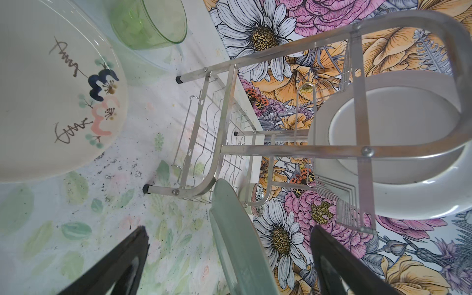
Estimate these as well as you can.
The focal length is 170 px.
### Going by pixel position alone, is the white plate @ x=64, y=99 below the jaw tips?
no

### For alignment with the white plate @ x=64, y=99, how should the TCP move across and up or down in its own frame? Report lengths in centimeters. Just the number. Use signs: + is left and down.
20.6, -3.8

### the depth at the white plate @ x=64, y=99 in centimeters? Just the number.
20.9

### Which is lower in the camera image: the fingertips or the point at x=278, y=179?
the fingertips

